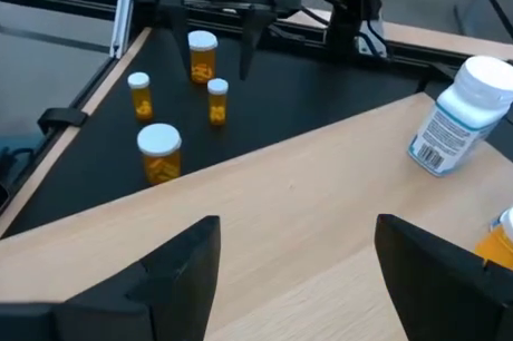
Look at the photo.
- Looking at the image, how far left or right of the fingertips is the white-capped bottle at pixel column 473, row 105? In millimetres, please.
- right by 132 mm
- Looking at the image, how far left or right of the fingertips is the small round white bottle cap at pixel column 157, row 137? In millimetres, please.
- left by 126 mm
